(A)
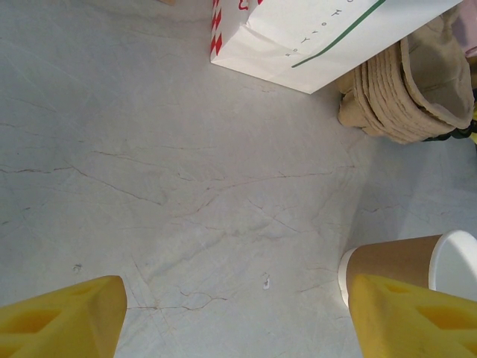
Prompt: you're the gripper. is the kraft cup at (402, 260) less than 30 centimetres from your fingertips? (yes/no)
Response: Yes

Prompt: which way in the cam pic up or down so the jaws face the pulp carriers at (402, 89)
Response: For the fingers to point right at the pulp carriers at (402, 89), the wrist-cam view says move up.

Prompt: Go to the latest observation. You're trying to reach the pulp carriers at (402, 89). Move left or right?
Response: Relative to the gripper, the pulp carriers at (402, 89) are on the right.

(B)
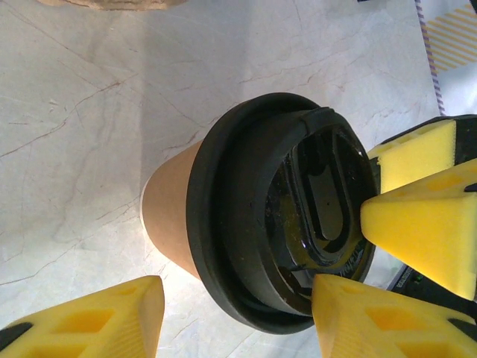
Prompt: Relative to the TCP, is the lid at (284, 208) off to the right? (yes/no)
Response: Yes

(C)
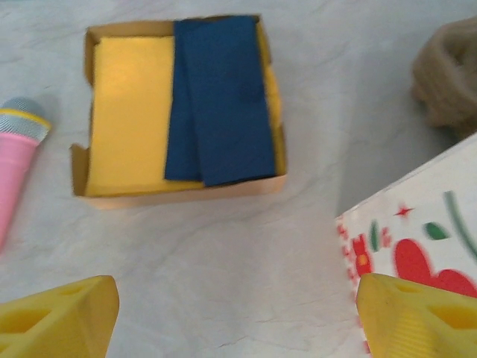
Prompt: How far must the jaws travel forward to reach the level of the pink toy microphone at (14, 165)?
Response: The forward offset of the pink toy microphone at (14, 165) from the gripper's fingertips along the gripper's axis is 22.1 centimetres.

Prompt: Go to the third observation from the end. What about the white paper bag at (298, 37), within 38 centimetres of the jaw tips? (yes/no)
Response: Yes

